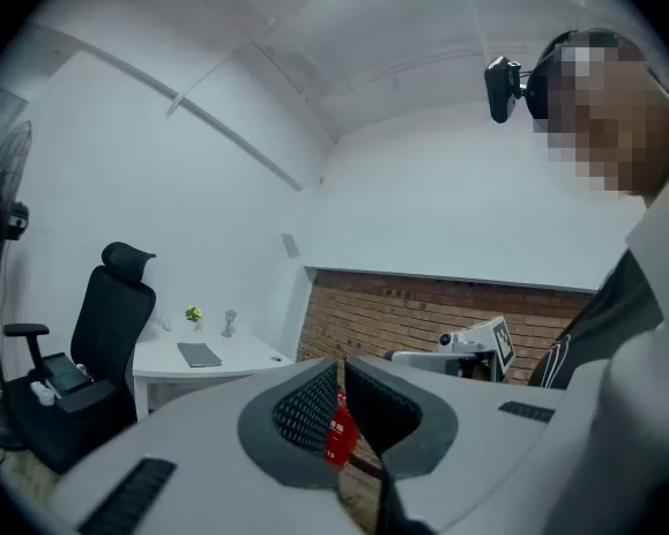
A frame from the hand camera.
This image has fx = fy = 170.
The notebook near (198, 355) lies at a distance from the surface at (355, 243) of about 1.1 m.
Seen from the camera, the notebook near (198, 355) lies at a depth of 0.6 m.
The distance from the camera to the surface at (290, 340) comes out to 1.4 m.
Measured in 3D, the distance from the surface at (406, 257) to the surface at (366, 296) is 0.4 m.
Of the surface at (391, 328) and the surface at (357, 253), the more distant from the viewpoint is the surface at (357, 253).
Measured from the camera, the surface at (296, 252) is 1.5 m away.
A string stretched from the surface at (296, 252) to the surface at (290, 340) would measure 0.8 m.
Between the surface at (366, 296) and the surface at (406, 257), the nearer to the camera turns out to be the surface at (406, 257).
